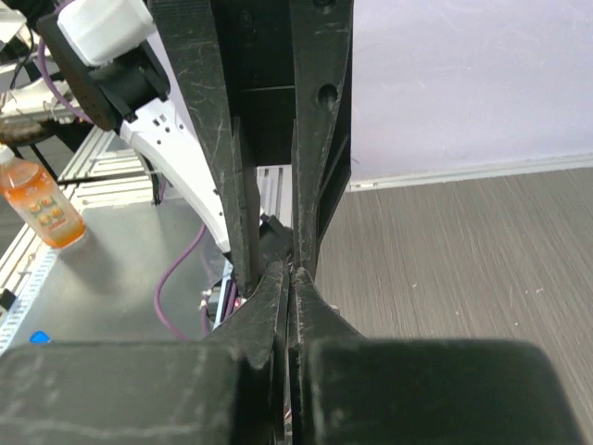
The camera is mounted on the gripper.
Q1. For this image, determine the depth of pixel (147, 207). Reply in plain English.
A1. 81.1 cm from the camera.

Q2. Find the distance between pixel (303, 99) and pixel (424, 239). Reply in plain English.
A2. About 53.5 cm, straight-line.

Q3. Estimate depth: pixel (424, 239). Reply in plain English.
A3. Somewhere near 64.0 cm.

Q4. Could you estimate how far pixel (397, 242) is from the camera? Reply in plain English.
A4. Around 64.5 cm.

